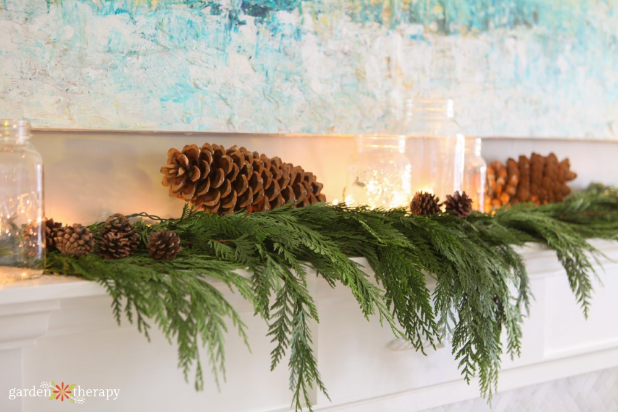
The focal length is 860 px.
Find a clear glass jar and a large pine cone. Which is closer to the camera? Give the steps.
Clear glass jar: pixel (432, 146), depth ≈ 157.0 cm
Large pine cone: pixel (237, 180), depth ≈ 131.3 cm
Compare the depths: 131.3 < 157.0
Answer: large pine cone
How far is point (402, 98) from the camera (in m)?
1.591
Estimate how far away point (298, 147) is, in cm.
150.4
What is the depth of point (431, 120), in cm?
157.0
